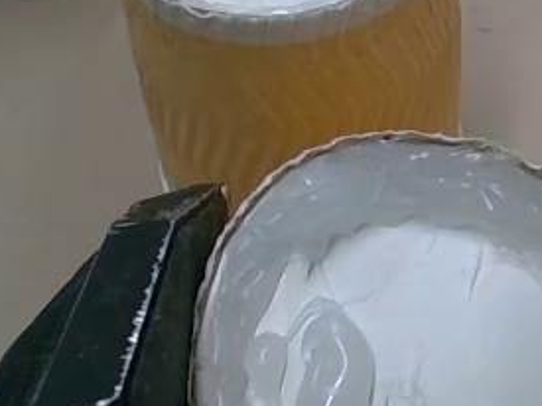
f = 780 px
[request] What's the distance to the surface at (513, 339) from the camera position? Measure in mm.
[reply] Looks like 77 millimetres.
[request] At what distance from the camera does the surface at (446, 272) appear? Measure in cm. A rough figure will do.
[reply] Somewhere near 8 centimetres.
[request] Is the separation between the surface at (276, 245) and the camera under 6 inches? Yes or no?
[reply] yes
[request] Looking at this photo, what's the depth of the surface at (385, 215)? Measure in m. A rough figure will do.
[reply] Looks like 0.09 metres.
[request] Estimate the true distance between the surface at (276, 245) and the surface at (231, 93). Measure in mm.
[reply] That's roughly 49 millimetres.
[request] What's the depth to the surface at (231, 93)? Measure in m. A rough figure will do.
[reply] Somewhere near 0.13 metres.
